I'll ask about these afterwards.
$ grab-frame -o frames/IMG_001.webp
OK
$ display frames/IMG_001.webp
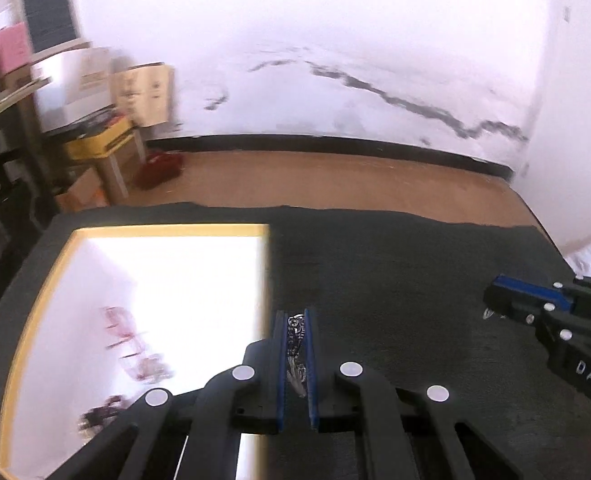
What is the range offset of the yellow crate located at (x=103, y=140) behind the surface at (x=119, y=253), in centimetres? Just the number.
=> 64.3
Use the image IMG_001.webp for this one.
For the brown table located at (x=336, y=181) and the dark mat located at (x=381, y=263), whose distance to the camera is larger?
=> brown table
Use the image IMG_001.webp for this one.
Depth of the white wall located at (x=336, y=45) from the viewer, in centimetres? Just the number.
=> 115.7
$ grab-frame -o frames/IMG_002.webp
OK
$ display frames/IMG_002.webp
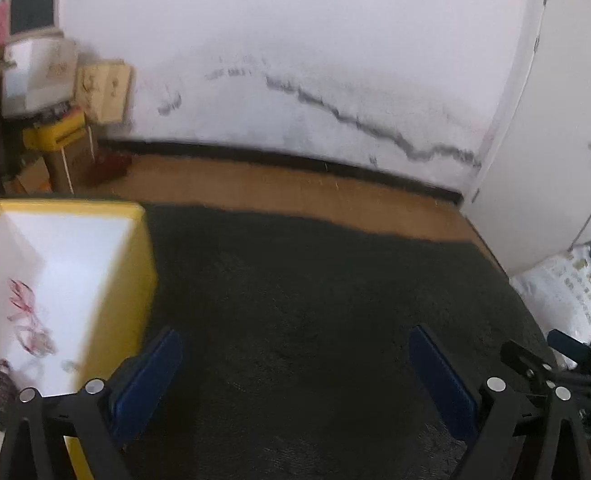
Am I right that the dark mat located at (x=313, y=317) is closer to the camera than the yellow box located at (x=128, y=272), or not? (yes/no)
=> no
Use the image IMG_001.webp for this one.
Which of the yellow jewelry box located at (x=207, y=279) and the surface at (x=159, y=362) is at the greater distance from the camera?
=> yellow jewelry box located at (x=207, y=279)
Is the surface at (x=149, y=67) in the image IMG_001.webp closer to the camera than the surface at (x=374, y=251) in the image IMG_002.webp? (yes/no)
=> no
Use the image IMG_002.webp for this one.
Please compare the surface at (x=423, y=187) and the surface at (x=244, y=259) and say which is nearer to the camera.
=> surface at (x=244, y=259)
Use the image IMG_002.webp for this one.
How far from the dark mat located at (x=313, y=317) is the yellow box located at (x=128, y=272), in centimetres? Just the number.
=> 21.2
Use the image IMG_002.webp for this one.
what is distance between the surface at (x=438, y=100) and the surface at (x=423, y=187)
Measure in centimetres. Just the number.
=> 62.0
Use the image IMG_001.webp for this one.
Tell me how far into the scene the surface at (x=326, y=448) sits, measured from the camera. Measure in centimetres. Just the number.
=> 21.6
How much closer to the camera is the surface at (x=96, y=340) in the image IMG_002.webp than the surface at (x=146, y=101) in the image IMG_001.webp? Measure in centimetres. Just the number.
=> 103.1
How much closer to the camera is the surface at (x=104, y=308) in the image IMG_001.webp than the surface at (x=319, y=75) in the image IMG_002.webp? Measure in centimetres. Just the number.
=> 97.8
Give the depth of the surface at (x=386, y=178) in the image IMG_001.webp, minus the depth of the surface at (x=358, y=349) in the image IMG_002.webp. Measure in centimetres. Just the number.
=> 113.0
